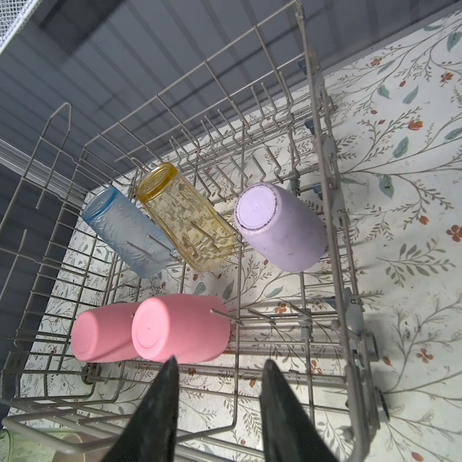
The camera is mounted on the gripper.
how long is the lavender cup
(in centimetres) A rough figure will do. Just the number.
11
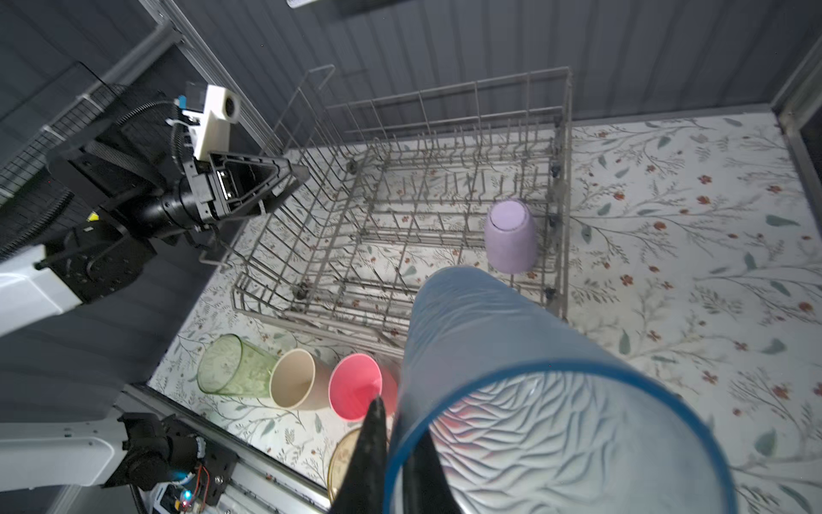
how long is the lavender tumbler
(in centimetres) A rough figure will do. Just the number.
11
